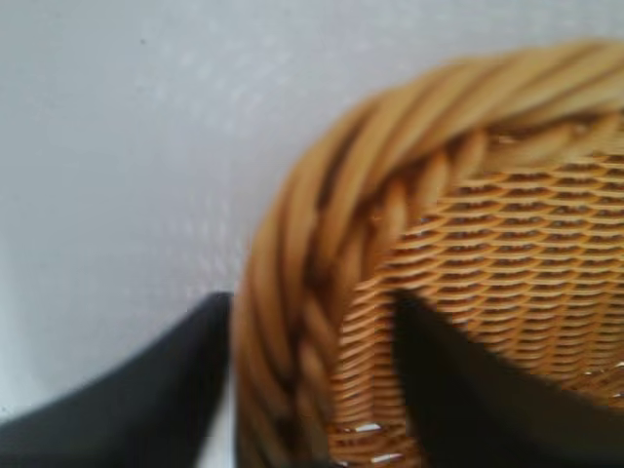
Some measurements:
Query: Does the gap between the lens and the point at (52, 91) exceed 6.9 cm? Yes or no?
Result: Yes.
Query: Estimate the distance from the camera to the point at (136, 48). [cm] Tell me briefly.
Result: Somewhere near 13 cm.
Query: Given the point at (179, 393) and the point at (186, 98), return the one farther from the camera. Tell me briefly.
Result: The point at (186, 98) is the more distant one.
Query: Checking: how far is the point at (542, 325) from my camera right now, in cm? Tell me briefly.
Result: Somewhere near 20 cm.
Query: What is the depth value of the point at (104, 246), in cm? Tell me briefly.
Result: About 15 cm.
Query: distance between the point at (532, 288) and the point at (136, 48), in cm? Tell me briefly.
Result: Estimated: 15 cm.
